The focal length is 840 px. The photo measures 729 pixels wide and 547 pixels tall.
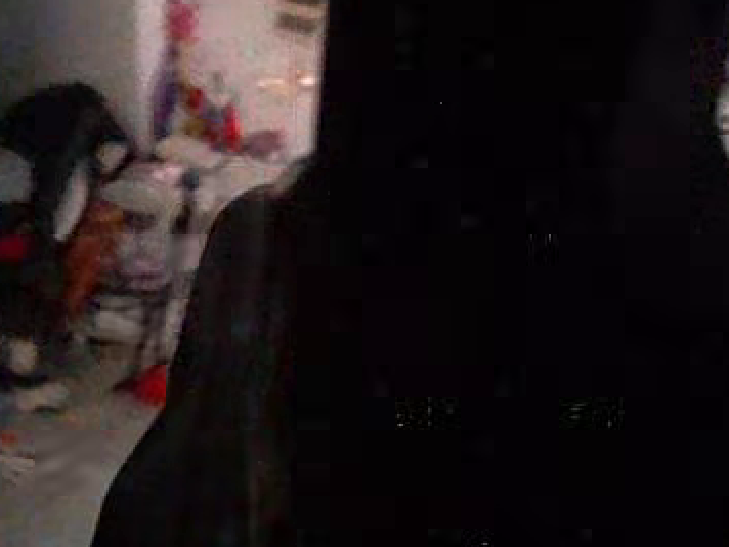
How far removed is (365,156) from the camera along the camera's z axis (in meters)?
0.073

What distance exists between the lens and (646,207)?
68mm

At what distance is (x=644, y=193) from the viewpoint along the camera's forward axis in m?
0.068

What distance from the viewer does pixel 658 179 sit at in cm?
6.8

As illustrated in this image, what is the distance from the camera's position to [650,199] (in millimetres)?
68
